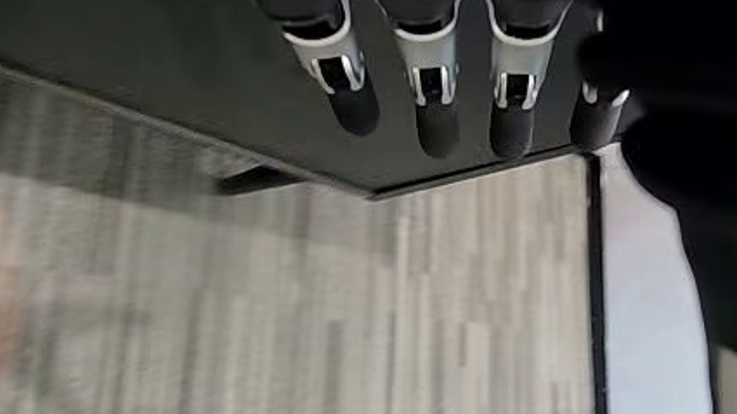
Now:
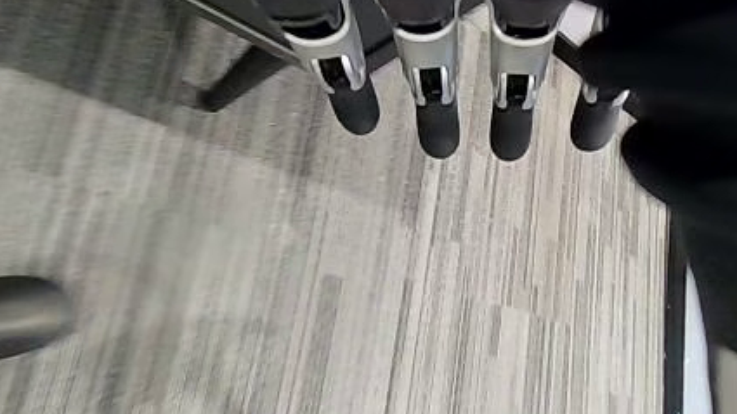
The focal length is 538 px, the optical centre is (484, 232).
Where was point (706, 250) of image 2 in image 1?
on the gripper
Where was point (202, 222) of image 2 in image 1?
[228, 294]
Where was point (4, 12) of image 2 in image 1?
[50, 136]
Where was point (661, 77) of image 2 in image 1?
on the gripper
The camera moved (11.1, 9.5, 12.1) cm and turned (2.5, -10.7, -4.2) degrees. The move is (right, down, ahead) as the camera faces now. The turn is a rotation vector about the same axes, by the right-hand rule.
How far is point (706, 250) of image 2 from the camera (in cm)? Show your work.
Same point in image 1: it moves with the camera, so can't triangulate
Estimated depth: about 7.3 cm
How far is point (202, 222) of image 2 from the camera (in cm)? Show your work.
Same point in image 1: (228, 294)
Lens distortion: small
With the camera's turn undone = (228, 294) rotated by (-2.5, 10.7, 4.2) degrees = (337, 299)
Parallax in x = 337 - 202 = 135 px
Pixels from centre = 337 - 484 = -147 px
Depth = (focal length * move right - pixels from centre * move ahead) / parallax = (538 * 11.1 - (-147) * 12.1) / 135 = (5971.8 - (-1778.7)) / 135 = 7750.5 / 135 = 57.4 cm
